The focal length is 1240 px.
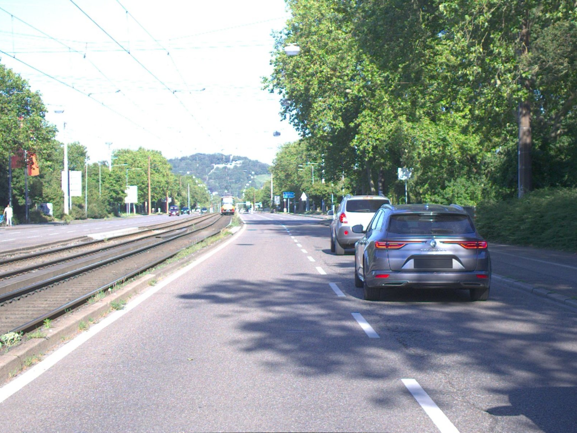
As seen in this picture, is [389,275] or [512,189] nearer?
[389,275]

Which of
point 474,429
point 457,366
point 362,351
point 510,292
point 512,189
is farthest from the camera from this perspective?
point 512,189

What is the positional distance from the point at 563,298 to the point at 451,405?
32.4ft

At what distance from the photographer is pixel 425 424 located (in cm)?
847

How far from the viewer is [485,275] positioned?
55.3 ft

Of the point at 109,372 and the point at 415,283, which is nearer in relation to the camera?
the point at 109,372

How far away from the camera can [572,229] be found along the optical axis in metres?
33.8

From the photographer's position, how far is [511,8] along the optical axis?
33.1 meters

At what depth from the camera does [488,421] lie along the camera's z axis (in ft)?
28.1

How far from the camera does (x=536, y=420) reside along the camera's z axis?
8573mm

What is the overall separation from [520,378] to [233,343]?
3562 millimetres

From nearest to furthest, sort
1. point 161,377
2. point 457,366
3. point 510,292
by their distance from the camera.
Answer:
point 161,377
point 457,366
point 510,292

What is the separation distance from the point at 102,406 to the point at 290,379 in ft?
6.27

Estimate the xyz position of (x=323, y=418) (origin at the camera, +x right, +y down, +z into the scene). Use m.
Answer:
(0.24, 1.40, 8.62)

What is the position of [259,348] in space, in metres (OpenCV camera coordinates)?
(-0.29, 1.34, 12.66)

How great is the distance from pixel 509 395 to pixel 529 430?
1395 millimetres

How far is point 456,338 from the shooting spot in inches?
534

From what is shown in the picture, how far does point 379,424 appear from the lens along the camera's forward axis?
8.41m

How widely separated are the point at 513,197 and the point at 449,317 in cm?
3043

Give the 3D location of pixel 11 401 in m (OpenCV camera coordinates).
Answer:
(-2.09, 1.39, 9.32)

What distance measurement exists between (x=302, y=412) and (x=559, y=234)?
27720mm

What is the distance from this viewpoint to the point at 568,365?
446 inches

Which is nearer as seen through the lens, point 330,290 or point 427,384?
point 427,384
